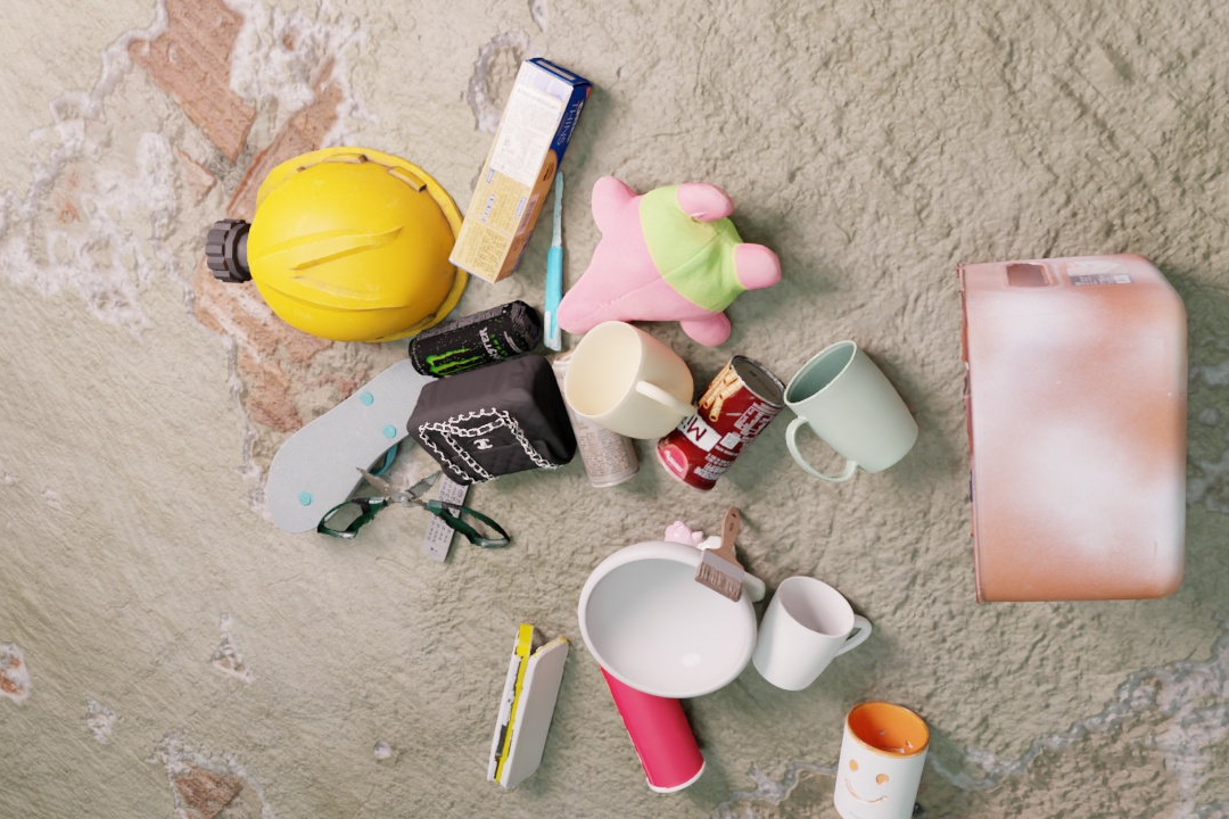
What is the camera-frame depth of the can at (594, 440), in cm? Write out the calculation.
Edges: (570, 349), (616, 485)
Physical span across the line of sight ≈ 14.4 cm
Apparent span = sqrt((616 - 570)^2 + (485 - 349)^2) = 144 px
Focal length ≈ 1040 px
Depth = focal length * physical span / apparent span = 1040 * 14.4 / 144 = 104.0 cm
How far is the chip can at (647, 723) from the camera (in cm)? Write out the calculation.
Edges: (604, 667), (656, 792)
Physical span across the line of sight ≈ 14.8 cm
Apparent span = sqrt((656 - 604)^2 + (792 - 667)^2) = 135 px
Depth = focal length * physical span / apparent span = 1040 * 14.8 / 135 = 114.0 cm
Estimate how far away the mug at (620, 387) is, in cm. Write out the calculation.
Edges: (561, 384), (694, 385)
Physical span across the line of sight ≈ 12.4 cm
Apparent span = sqrt((694 - 561)^2 + (385 - 384)^2) = 133 px
Depth = focal length * physical span / apparent span = 1040 * 12.4 / 133 = 97.0 cm
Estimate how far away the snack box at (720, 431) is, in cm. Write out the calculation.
Edges: (768, 370), (674, 477)
Physical span across the line of sight ≈ 13.7 cm
Apparent span = sqrt((768 - 674)^2 + (477 - 370)^2) = 142 px
Depth = focal length * physical span / apparent span = 1040 * 13.7 / 142 = 100.3 cm
